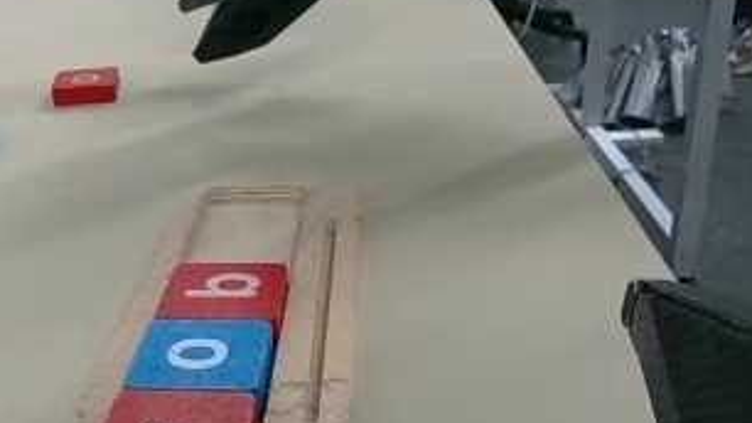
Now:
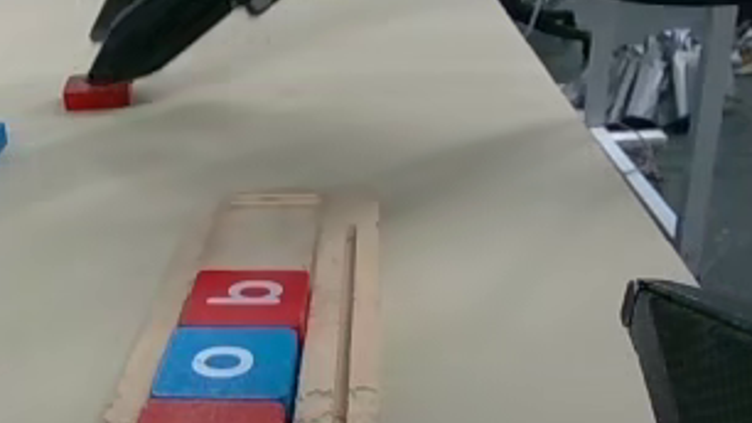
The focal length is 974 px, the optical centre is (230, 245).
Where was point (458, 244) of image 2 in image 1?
[438, 238]
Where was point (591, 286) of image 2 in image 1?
[568, 280]
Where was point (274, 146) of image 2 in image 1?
[258, 141]
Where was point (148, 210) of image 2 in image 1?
[131, 204]
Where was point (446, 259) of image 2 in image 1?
[425, 253]
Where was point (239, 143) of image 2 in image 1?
[224, 138]
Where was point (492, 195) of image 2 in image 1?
[474, 190]
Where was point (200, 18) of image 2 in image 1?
moved
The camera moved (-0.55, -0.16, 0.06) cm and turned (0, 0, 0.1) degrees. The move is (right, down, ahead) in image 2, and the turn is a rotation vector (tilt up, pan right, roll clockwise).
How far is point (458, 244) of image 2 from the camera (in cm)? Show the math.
In image 1: (438, 238)
Lens distortion: small
With the camera's turn undone = (438, 238) rotated by (0, 0, -0.1) degrees = (438, 238)
Parallax in x = 438 - 458 = -20 px
Pixels from centre = 438 - 230 = 208 px
Depth = (focal length * move right - pixels from centre * move ahead) / parallax = (974 * (-0.55) - 208 * 0.06) / (-20) = (-535.7 - 12.48) / (-20) = -548.18 / (-20) = 27.4 cm
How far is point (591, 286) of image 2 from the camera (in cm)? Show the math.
In image 1: (568, 280)
Lens distortion: small
With the camera's turn undone = (568, 280) rotated by (0, 0, -0.1) degrees = (568, 279)
Parallax in x = 568 - 591 = -23 px
Pixels from centre = 568 - 230 = 338 px
Depth = (focal length * move right - pixels from centre * move ahead) / parallax = (974 * (-0.55) - 338 * 0.06) / (-23) = (-535.7 - 20.28) / (-23) = -555.98 / (-23) = 24.2 cm
